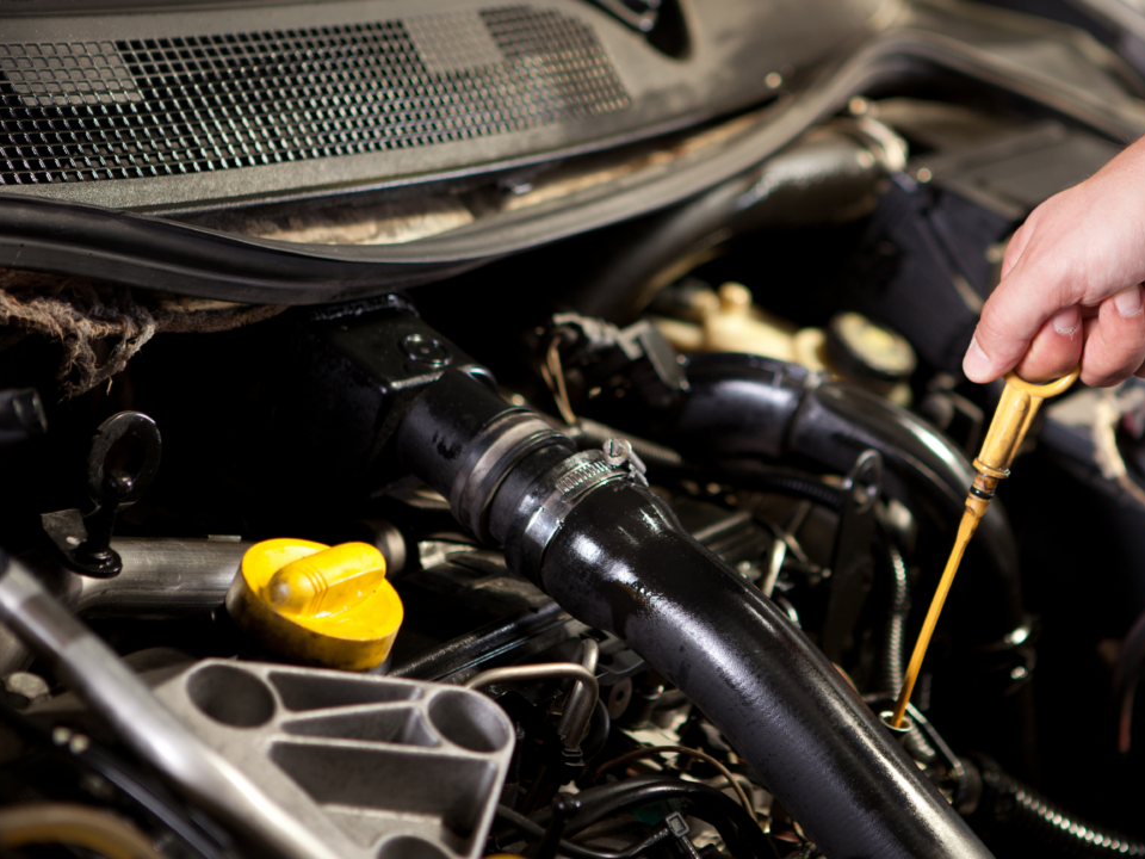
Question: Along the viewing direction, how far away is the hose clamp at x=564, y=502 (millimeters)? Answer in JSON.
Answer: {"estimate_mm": 618}

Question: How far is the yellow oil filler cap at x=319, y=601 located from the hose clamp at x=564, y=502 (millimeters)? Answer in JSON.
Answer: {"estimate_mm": 111}

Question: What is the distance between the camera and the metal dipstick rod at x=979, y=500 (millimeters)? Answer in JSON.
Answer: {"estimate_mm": 655}

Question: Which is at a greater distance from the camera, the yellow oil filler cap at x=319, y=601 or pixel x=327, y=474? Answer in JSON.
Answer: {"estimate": "pixel x=327, y=474"}

